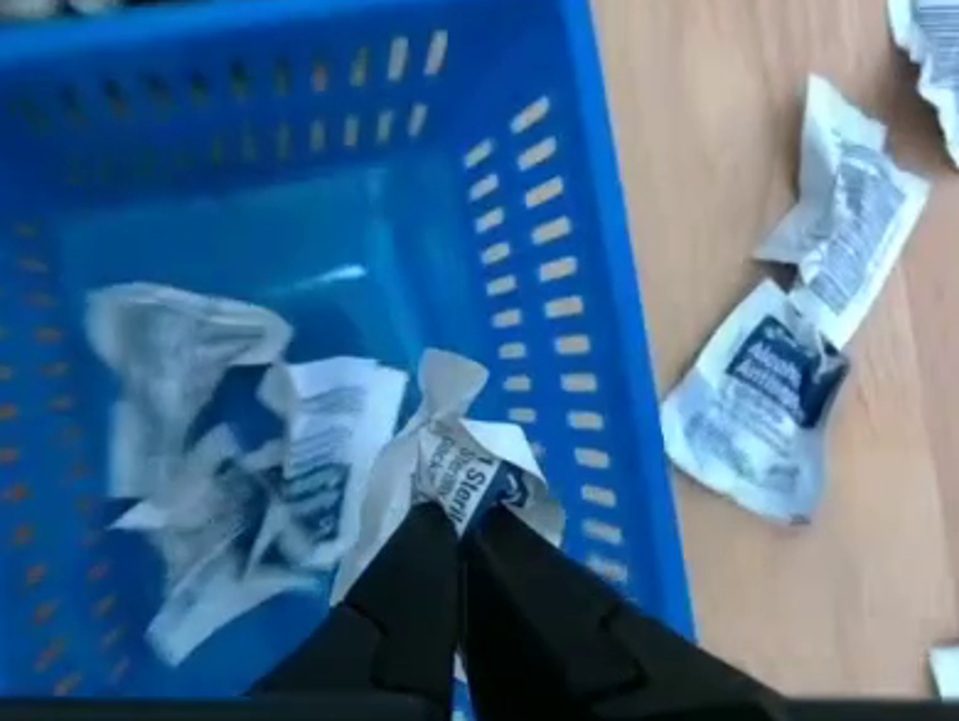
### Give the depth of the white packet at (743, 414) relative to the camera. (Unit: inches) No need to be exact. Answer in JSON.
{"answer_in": 7}

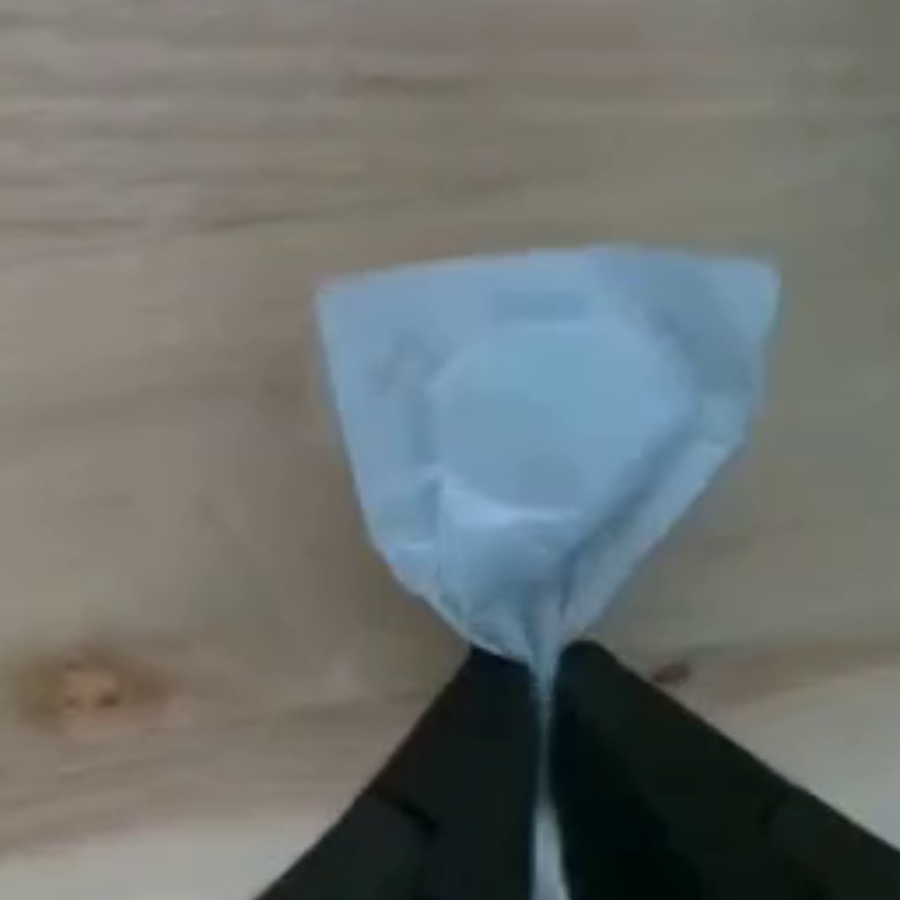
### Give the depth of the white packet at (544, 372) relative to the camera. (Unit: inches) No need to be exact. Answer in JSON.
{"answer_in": 4}

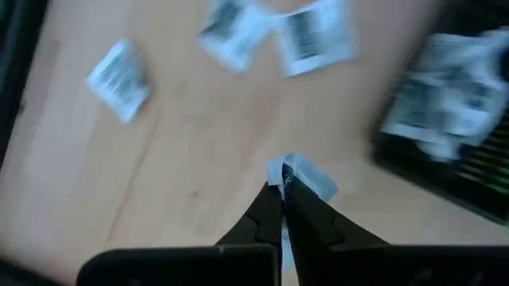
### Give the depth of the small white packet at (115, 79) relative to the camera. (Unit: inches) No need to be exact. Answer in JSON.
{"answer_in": 8}

